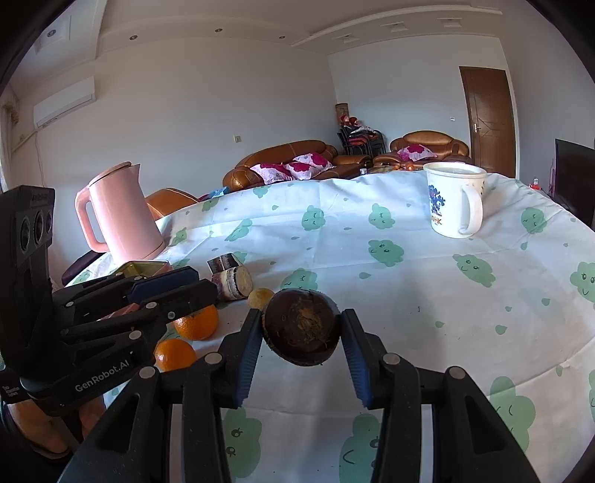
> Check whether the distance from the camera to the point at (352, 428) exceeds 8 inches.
No
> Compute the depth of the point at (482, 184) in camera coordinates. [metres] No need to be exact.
I'd say 0.22 metres.
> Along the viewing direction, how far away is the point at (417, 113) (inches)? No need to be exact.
Maybe 120 inches.
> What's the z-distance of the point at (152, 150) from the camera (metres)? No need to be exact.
It's roughly 1.95 metres from the lens.
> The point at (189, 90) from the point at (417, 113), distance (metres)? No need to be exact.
About 3.59 metres, straight-line.
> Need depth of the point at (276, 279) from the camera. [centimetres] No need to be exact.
Estimated at 27 centimetres.
